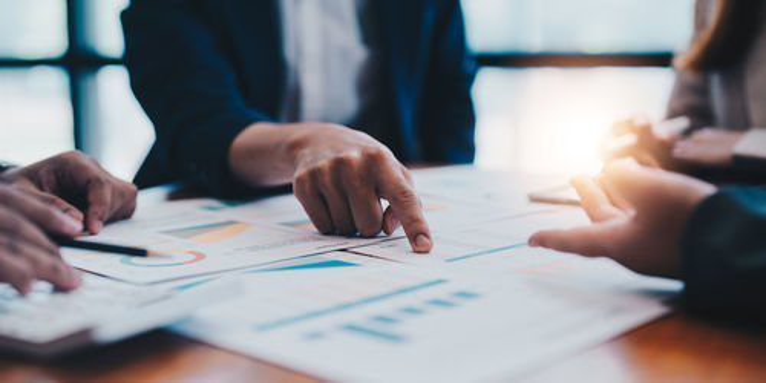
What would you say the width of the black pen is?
0.007 m
